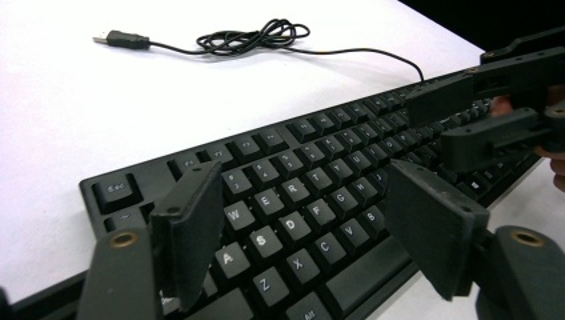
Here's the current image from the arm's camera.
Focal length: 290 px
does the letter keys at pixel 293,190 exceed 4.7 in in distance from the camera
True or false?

true

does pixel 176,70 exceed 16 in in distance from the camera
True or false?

false

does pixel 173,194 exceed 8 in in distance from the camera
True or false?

false

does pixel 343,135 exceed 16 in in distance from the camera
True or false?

false

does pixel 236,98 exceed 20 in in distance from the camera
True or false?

false

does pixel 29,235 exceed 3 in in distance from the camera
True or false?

true

